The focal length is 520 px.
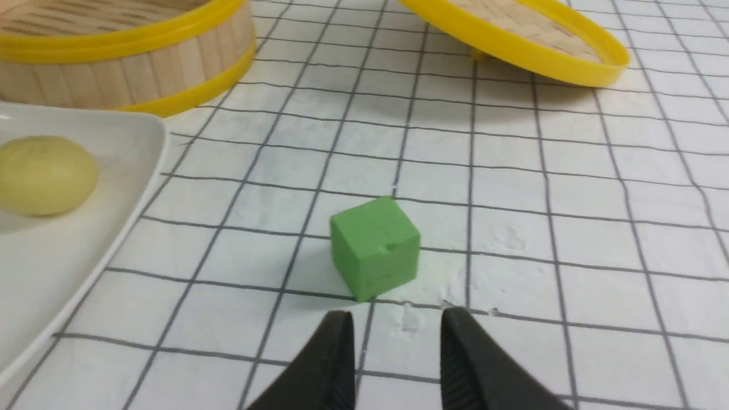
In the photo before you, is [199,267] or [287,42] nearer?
[199,267]

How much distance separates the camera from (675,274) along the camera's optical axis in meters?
0.276

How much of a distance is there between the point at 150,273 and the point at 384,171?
0.498 feet

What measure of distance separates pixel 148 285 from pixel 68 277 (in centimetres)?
3.9

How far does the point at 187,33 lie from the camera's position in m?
0.357

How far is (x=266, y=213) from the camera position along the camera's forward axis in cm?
30.7

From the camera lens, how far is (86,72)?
33.9 cm

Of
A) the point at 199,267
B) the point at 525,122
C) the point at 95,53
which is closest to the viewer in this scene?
the point at 199,267

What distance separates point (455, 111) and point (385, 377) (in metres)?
0.228

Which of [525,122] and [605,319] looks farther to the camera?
[525,122]

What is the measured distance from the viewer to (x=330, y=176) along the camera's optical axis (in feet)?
1.092

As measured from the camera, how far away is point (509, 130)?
1.229 ft

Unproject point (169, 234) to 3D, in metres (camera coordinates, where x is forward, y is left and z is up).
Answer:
(0.294, 0.117, -0.011)

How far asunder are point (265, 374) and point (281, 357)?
0.011m

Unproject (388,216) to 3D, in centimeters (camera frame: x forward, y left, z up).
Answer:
(25.7, -0.6, -0.1)

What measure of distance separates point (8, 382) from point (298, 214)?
0.158 metres

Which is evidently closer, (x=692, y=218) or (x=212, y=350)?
(x=212, y=350)

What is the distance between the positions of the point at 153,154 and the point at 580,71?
0.932ft

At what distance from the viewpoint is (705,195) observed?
32.4 centimetres

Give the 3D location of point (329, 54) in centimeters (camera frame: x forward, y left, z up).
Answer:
(45.6, 4.1, 14.1)

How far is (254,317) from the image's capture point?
0.253 m

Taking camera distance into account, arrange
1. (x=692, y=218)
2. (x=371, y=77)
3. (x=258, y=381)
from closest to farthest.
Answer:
(x=258, y=381) → (x=692, y=218) → (x=371, y=77)

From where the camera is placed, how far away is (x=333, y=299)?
262mm
